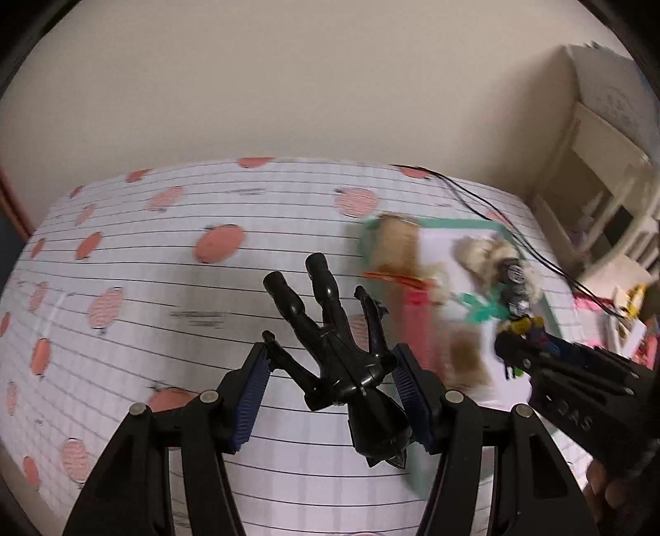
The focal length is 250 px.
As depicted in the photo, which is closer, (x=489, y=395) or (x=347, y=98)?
(x=489, y=395)

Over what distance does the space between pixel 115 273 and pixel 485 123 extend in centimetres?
68.7

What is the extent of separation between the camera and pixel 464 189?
383mm

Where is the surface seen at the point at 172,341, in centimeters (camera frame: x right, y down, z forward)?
(-16.2, 6.0, 22.2)

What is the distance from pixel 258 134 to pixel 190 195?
17.5 centimetres

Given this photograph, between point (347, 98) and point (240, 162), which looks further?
point (240, 162)

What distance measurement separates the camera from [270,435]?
0.601 ft

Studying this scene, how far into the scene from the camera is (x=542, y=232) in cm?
36.1

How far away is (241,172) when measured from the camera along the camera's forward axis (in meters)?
0.39

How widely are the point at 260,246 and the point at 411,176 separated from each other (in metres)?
0.29

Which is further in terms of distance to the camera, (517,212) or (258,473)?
(517,212)

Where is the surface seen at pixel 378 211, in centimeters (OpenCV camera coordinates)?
(7.0, -10.2, 34.3)

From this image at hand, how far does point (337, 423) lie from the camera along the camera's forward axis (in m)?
0.19

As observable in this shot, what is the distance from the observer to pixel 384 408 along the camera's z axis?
88mm

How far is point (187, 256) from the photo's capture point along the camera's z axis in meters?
0.28

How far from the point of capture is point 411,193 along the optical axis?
37.5 cm

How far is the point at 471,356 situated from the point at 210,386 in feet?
0.78
